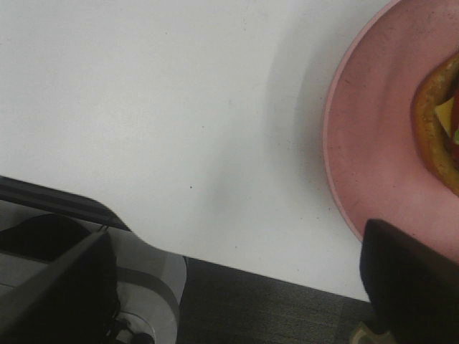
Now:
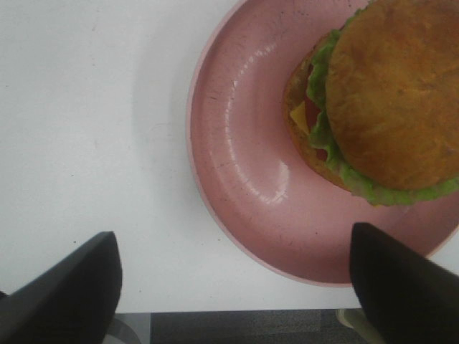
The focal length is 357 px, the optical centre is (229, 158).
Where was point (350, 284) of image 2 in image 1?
on the gripper
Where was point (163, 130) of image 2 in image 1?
[292, 102]
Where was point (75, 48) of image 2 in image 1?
[233, 10]
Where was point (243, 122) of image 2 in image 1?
[369, 111]
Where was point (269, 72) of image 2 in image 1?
[406, 67]
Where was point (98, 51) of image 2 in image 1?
[252, 17]
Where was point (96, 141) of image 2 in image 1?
[230, 100]
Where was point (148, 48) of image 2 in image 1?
[297, 22]
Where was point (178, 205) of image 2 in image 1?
[289, 177]
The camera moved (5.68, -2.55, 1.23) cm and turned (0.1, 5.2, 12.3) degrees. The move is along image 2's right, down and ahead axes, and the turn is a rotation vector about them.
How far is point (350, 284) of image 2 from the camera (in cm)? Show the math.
In image 1: it moves with the camera, so can't triangulate
Depth by eye ≈ 11.3 cm
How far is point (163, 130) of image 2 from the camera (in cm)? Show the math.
In image 1: (292, 102)
Lens distortion: small
With the camera's turn undone = (292, 102) rotated by (-0.1, -5.2, -12.3) degrees = (246, 95)
Shift in x = 246 − 163 = 83 px
Pixels from centre = 246 − 229 = 17 px
Depth = (focal length × move right − pixels from centre × move ahead) / shift = (357 × 5.68 − 17 × 1.23) / 83 = (2027.76 − 20.91) / 83 = 2006.85 / 83 = 24.2 cm
